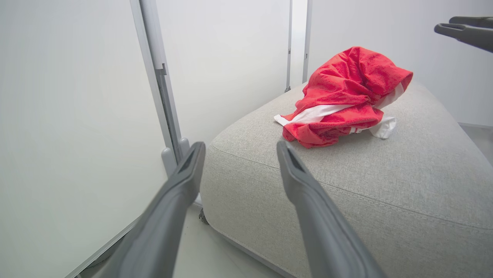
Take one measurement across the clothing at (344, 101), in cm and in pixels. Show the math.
Real span ≈ 17.8 cm
Endpoints: (313, 73), (385, 138)
Span in the image = √((385 − 313)² + (138 − 73)²) = 97 px
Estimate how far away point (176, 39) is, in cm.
58.6
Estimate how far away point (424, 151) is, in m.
0.30
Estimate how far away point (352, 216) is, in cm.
26.3
